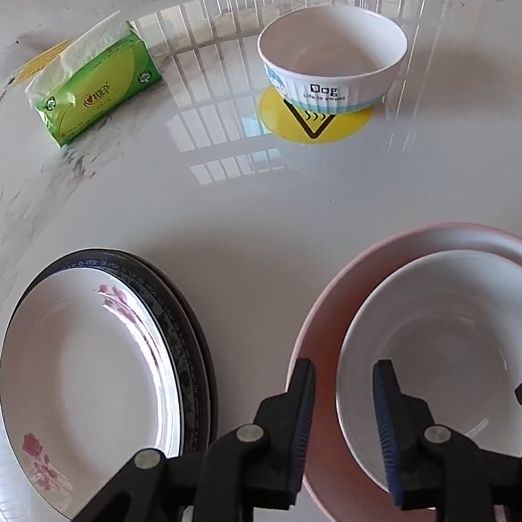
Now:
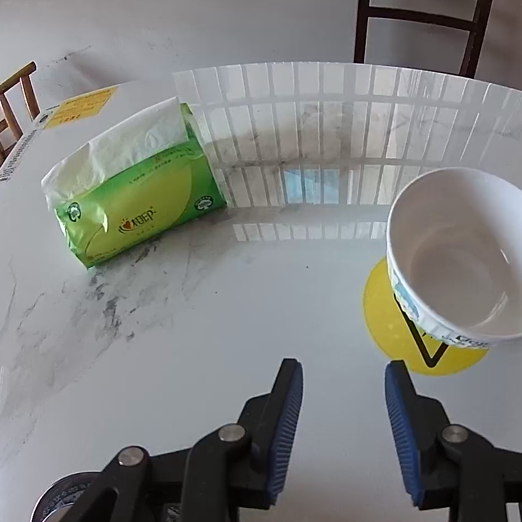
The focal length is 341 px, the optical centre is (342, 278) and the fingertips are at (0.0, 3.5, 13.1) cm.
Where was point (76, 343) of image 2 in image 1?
[51, 198]
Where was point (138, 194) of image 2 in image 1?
[97, 76]
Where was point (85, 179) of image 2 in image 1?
[58, 78]
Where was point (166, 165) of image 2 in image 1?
[115, 53]
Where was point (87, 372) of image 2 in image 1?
[59, 211]
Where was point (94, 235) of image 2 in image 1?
[66, 112]
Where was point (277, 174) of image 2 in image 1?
[200, 52]
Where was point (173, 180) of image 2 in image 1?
[121, 62]
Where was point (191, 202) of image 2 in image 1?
[135, 76]
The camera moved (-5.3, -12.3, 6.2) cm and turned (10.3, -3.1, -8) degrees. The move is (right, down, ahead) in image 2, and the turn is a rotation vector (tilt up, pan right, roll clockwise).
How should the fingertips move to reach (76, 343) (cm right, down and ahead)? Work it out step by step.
Same point in image 1: (51, 198)
Lens distortion: too large to triangulate
Depth by eye ≈ 20.3 cm
Right of the camera ≈ -20.8 cm
Down from the camera ≈ 5.1 cm
Offset = (right, down, depth) - fingertips = (-20.8, 5.1, 20.3) - (0.0, 3.5, 13.1) = (-20.8, 1.6, 7.2) cm
Would the fingertips close on that exact spot? no
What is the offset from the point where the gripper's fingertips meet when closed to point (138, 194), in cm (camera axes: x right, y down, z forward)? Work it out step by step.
Same point in image 1: (97, 76)
Lens distortion: too large to triangulate
Depth by eye ≈ 20.2 cm
Right of the camera ≈ -14.3 cm
Down from the camera ≈ -5.9 cm
Offset = (right, down, depth) - fingertips = (-14.3, -5.9, 20.2) - (0.0, 3.5, 13.1) = (-14.3, -9.4, 7.1) cm
Would the fingertips close on that exact spot? no
